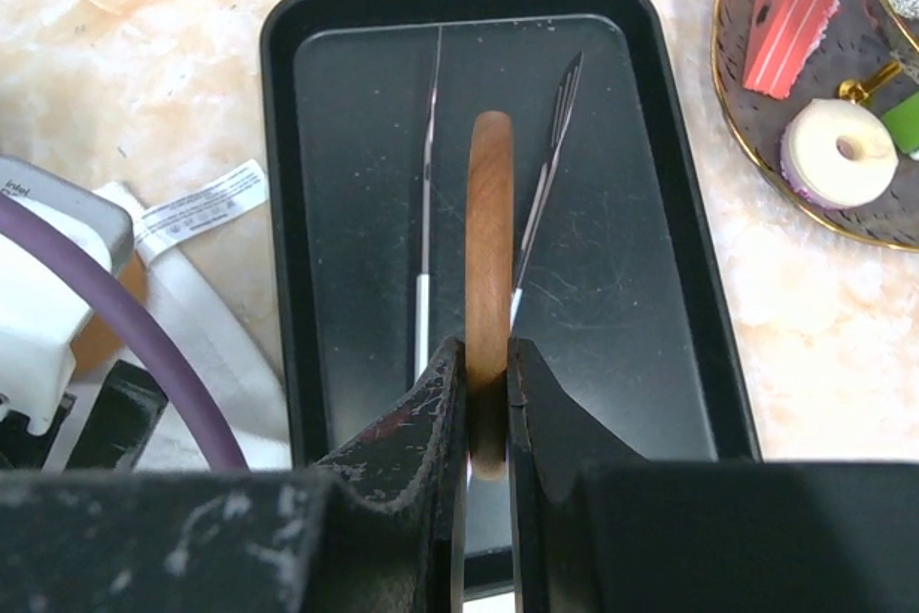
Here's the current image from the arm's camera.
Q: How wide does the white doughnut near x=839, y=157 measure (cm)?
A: 6.9 cm
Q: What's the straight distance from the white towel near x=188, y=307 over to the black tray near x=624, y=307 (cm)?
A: 24.2 cm
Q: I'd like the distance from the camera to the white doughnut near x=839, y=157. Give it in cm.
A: 38.3 cm
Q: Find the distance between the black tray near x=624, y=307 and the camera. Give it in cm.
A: 38.0 cm
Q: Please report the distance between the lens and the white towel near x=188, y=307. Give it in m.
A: 0.343 m
